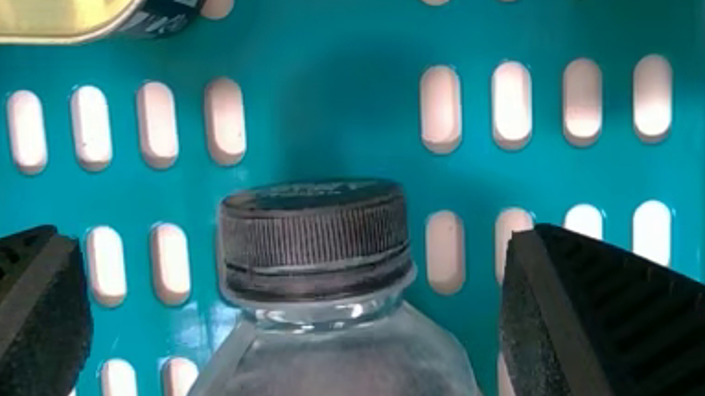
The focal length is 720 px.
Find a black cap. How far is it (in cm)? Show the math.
Pixel: (317, 240)
Endpoints: (222, 248), (407, 233)
Span in the image = √((407 - 222)² + (248 - 233)²) = 186 px
Actual span ≈ 3.7 cm
Depth = focal length · actual span / span in the image = 720 · 3.7 / 186 = 14.3 cm
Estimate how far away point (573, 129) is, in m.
0.185
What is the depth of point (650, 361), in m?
0.087
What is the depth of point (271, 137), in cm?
18.8
